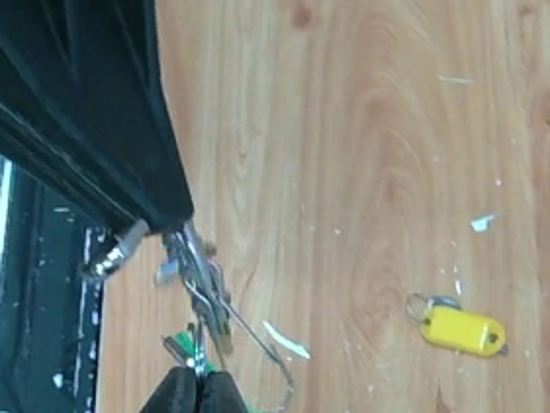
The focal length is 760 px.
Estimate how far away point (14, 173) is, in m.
0.476
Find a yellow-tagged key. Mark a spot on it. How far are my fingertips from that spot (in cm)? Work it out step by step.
Where the fingertips would meet: pixel (199, 391), depth ≈ 14.9 cm
Yellow-tagged key: pixel (445, 323), depth ≈ 44.1 cm
Forward = object depth - fingertip depth = 44.1 - 14.9 = 29.2 cm
Right of the fingertips ≈ 12.9 cm
Down from the fingertips ≈ 0.0 cm
Straight-line distance = sqrt(forward^2 + right^2 + down^2) = sqrt(29.2^2 + 12.9^2 + 0.0^2) = 31.9 cm
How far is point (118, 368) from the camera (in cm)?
45.3
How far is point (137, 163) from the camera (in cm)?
14.9
